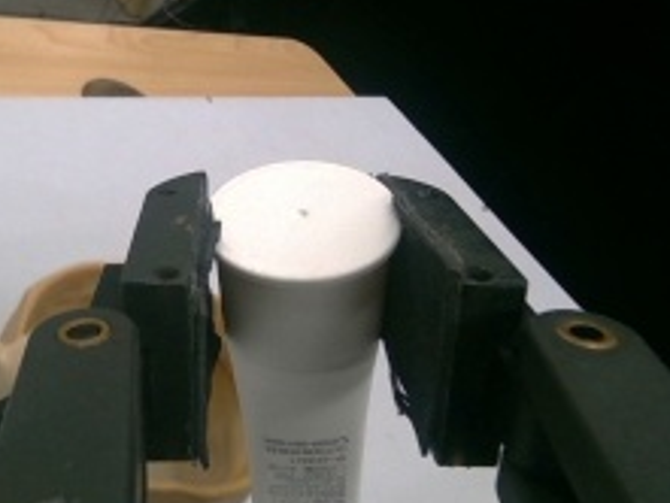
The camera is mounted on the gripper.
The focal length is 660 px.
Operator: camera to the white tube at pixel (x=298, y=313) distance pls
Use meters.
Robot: ~0.097 meters
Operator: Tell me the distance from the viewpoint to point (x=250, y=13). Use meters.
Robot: ~1.328 meters
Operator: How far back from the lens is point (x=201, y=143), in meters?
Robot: ~0.378 meters
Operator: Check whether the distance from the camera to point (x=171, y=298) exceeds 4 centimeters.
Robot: yes
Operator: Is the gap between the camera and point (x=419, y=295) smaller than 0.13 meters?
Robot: yes
